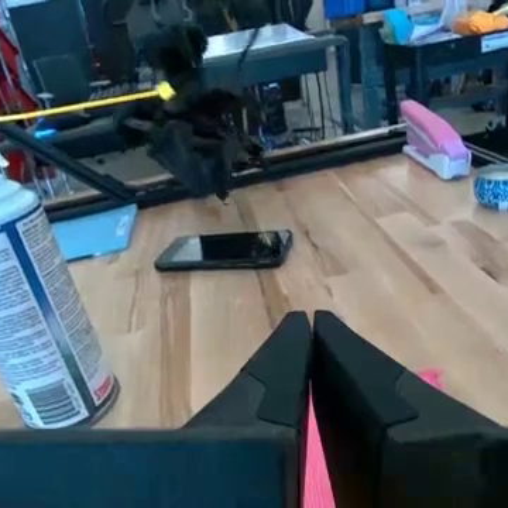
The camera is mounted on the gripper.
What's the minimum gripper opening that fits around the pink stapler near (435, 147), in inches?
My estimate is 2.8 inches.
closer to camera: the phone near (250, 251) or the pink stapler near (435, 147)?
Pretty sure it's the phone.
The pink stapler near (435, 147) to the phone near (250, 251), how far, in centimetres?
My estimate is 31.6 centimetres.
